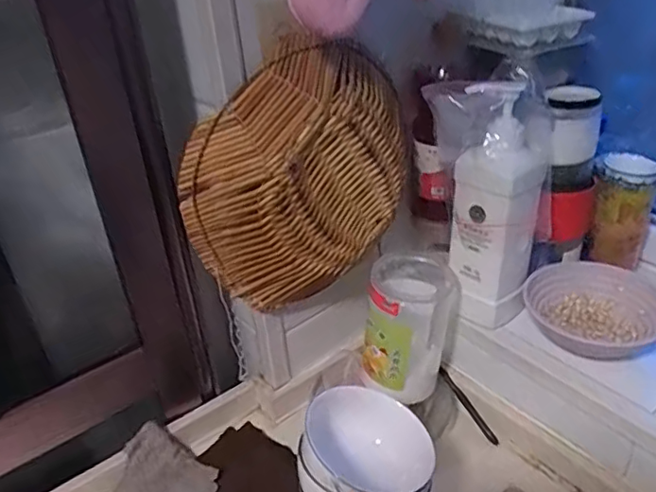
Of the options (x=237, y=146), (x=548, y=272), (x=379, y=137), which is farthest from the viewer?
(x=548, y=272)

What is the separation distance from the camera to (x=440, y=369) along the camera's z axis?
756 mm

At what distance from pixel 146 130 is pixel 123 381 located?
0.959 ft

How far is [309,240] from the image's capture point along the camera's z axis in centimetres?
64.6

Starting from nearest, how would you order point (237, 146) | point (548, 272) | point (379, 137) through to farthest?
1. point (237, 146)
2. point (379, 137)
3. point (548, 272)

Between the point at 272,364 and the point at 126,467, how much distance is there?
0.702 ft

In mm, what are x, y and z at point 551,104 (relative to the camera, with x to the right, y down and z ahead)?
(247, -156, 646)

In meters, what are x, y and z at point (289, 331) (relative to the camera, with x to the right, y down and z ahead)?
(-0.050, 0.112, 0.764)

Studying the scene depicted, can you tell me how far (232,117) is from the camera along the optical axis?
57.5cm

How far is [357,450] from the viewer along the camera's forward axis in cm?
57.4

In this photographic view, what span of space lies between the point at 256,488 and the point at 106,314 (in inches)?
15.99

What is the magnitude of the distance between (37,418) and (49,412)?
1.3 cm

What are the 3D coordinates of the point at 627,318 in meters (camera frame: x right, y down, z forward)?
(0.351, 0.085, 0.686)

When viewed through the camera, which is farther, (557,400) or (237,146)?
(557,400)

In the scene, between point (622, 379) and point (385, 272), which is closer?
point (622, 379)

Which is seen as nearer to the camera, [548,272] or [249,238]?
[249,238]

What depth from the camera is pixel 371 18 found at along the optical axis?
64.2 cm

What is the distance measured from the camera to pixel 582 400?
0.657 meters

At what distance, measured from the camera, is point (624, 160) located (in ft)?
2.341

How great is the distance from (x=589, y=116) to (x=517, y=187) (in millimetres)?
126

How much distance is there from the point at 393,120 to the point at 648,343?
364 mm

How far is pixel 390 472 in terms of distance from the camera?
0.575m

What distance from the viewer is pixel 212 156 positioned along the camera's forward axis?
0.579 m
